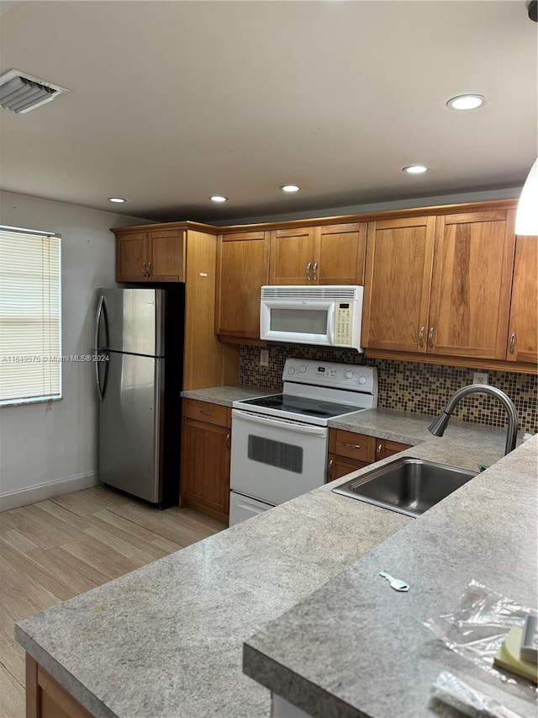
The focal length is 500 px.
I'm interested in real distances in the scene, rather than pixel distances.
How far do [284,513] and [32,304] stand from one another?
3.05 m

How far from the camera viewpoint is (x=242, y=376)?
4371 mm

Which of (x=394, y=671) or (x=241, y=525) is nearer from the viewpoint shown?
(x=394, y=671)

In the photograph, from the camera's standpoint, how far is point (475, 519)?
1001mm

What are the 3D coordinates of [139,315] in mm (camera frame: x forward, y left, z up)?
(3830, 992, 336)

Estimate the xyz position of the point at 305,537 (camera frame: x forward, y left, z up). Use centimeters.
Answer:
(145, -11, -52)

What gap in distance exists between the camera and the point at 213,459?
12.3 feet

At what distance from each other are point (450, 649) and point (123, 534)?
3.29 metres

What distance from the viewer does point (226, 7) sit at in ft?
4.16

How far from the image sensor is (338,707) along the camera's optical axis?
1.65 feet

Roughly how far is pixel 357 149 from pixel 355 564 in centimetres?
206

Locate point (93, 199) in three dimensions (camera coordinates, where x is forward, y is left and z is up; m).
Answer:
(3.76, 1.32, 1.20)

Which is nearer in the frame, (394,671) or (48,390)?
(394,671)

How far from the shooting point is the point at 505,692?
0.52 m

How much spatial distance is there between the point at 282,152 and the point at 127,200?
1.75m

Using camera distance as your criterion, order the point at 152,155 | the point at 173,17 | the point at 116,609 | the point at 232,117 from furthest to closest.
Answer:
the point at 152,155 → the point at 232,117 → the point at 173,17 → the point at 116,609

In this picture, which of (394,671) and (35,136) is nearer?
(394,671)

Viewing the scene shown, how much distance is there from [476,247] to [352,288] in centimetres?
76

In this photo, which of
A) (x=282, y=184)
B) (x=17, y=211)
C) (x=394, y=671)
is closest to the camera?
(x=394, y=671)

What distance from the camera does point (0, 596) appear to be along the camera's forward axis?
2725 millimetres

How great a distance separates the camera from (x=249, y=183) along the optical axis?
10.2 ft

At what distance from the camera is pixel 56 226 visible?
3.94m

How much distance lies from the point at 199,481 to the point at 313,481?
1.14 m
